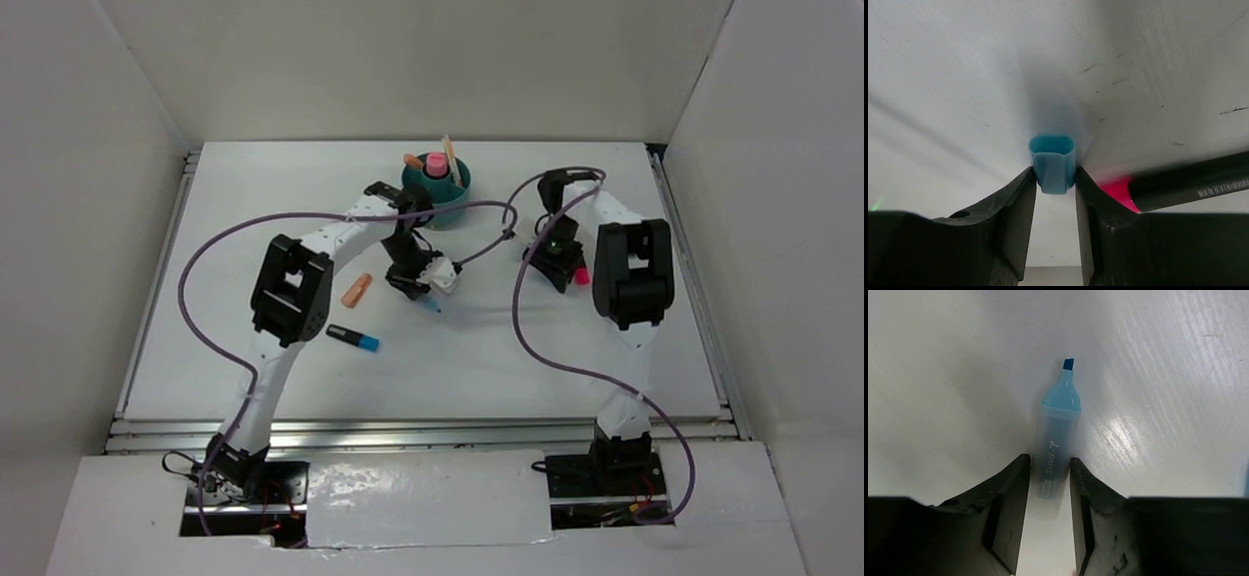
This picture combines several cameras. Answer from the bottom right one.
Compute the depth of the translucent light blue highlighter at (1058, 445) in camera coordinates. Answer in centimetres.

14.2 cm.

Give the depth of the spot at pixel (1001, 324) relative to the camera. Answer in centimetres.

12.3 cm.

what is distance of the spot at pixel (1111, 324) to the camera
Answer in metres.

0.122 m.

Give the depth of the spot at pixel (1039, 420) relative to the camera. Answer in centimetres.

14.0 cm.

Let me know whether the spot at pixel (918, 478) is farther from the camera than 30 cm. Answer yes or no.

No.

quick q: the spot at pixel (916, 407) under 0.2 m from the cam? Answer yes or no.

Yes.

